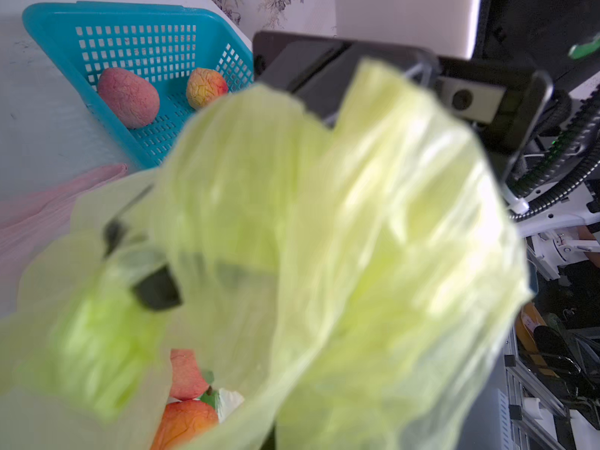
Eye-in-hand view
Question: Compute the depth of the spot at (175, 60) in camera coordinates.
[a] 912 mm
[b] 430 mm
[c] 95 mm
[d] 203 mm
Answer: [b] 430 mm

Question: Is it more than 590 mm from the camera to the spot at (28, 124)?
[a] No
[b] Yes
Answer: [a] No

Question: The spot at (574, 217): less than 200 mm from camera?
[a] Yes
[b] No
Answer: [b] No

Question: depth of the spot at (18, 98)
[a] 76 mm
[b] 36 mm
[c] 159 mm
[d] 336 mm
Answer: [d] 336 mm

Question: Could you tell me how far apart the spot at (500, 116) and the spot at (574, 217) really are?
[a] 350 mm
[b] 711 mm
Answer: [a] 350 mm

Question: What's the range from the camera to the spot at (500, 116)?
[a] 115 mm
[b] 75 mm
Answer: [b] 75 mm

Question: How much more distant than the spot at (569, 44) is the spot at (27, 129)?
[a] 158 mm
[b] 226 mm
[c] 322 mm
Answer: [b] 226 mm

